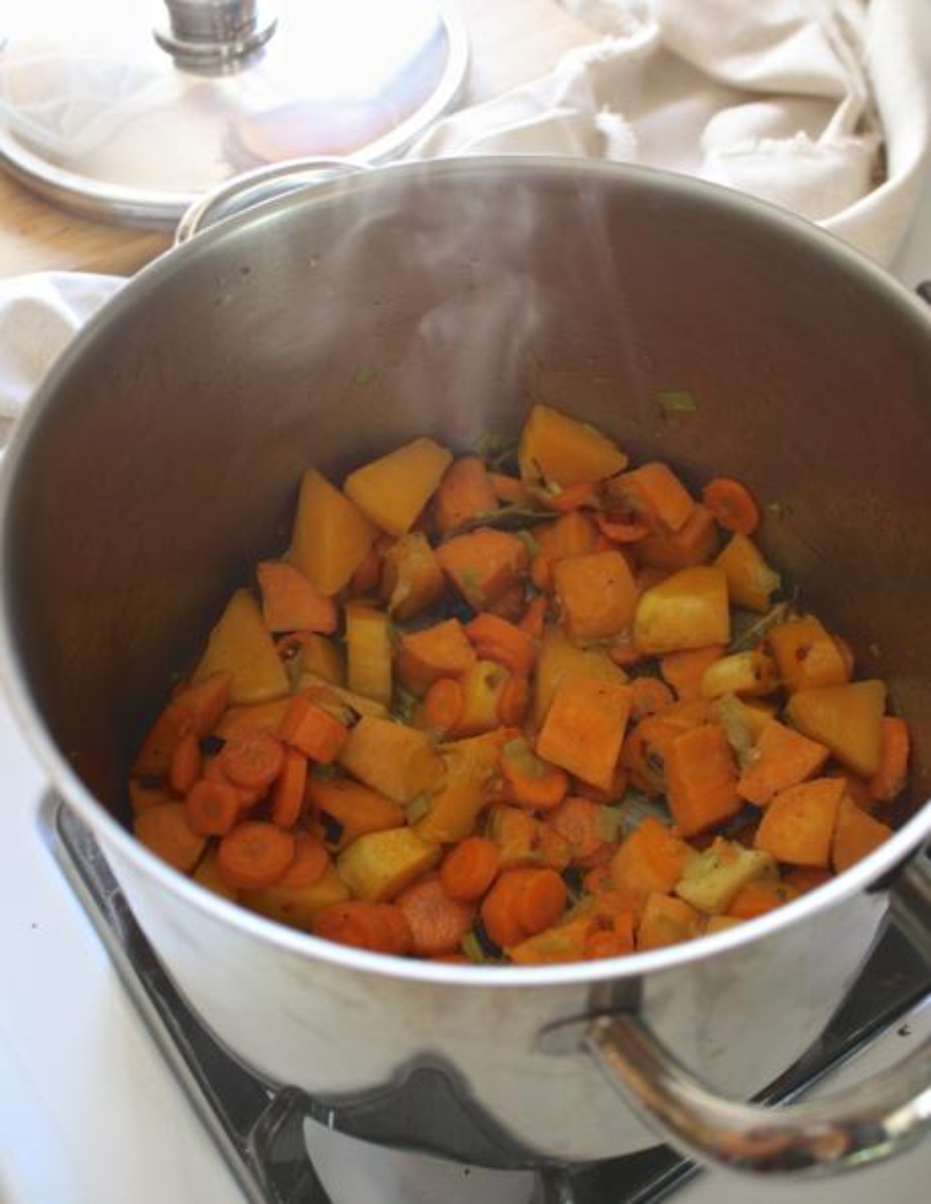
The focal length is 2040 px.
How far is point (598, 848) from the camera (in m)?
0.631
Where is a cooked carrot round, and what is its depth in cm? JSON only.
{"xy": [256, 854], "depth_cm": 60.4}
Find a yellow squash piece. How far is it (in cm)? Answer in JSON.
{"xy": [328, 535], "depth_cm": 68.0}
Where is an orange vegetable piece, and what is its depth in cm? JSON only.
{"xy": [701, 778], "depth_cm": 62.7}
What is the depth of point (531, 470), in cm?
70.8
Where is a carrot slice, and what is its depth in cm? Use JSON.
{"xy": [363, 925], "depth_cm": 58.4}
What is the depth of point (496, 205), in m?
0.631
